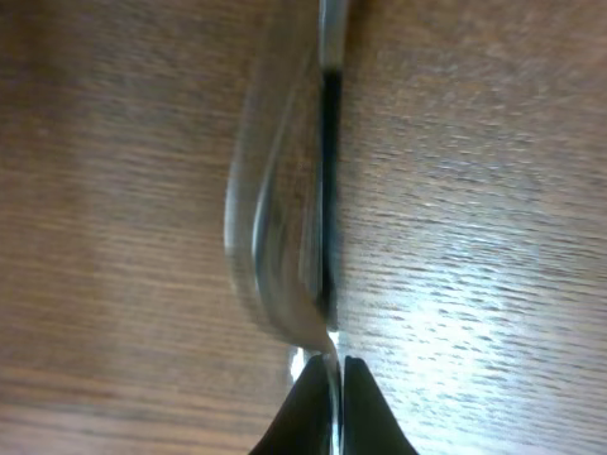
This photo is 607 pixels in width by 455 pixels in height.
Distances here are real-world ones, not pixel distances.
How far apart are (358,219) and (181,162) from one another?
0.043m

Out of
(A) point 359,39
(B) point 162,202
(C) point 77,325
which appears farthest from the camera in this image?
(C) point 77,325

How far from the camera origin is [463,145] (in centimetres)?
8.7

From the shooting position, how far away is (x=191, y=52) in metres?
0.084

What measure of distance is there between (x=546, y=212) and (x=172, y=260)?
9.3cm

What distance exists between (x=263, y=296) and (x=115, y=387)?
62 mm

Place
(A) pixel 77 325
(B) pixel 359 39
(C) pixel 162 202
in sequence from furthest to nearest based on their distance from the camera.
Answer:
1. (A) pixel 77 325
2. (C) pixel 162 202
3. (B) pixel 359 39

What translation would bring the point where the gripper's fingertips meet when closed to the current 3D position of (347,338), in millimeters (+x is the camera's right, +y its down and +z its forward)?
(6, -4, 20)

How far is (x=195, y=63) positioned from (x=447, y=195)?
61 millimetres

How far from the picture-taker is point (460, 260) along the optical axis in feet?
0.326

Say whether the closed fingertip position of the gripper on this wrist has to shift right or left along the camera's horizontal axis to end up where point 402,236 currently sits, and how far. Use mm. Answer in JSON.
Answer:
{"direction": "right", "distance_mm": 17}

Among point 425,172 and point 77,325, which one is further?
point 77,325

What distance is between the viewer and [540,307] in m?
0.104

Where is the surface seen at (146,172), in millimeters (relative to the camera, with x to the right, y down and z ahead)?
(-36, -13, 97)

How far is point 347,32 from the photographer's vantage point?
0.079 m

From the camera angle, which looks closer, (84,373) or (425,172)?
(425,172)

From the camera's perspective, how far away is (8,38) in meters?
0.087

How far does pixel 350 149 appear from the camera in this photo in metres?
0.090

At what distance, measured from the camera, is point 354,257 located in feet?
0.335

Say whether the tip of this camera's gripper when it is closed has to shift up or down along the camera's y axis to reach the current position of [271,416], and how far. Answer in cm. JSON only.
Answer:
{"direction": "down", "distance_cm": 2.6}

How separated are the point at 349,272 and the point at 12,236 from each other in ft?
0.285

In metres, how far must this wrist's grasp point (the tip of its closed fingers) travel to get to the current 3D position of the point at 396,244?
0.035

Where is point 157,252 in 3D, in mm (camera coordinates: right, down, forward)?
(-37, 6, 107)

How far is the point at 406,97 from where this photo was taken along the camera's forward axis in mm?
83

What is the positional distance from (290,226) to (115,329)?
62 millimetres

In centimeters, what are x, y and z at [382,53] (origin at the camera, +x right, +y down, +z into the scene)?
(1.6, -3.5, 8.0)

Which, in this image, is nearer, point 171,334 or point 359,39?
point 359,39
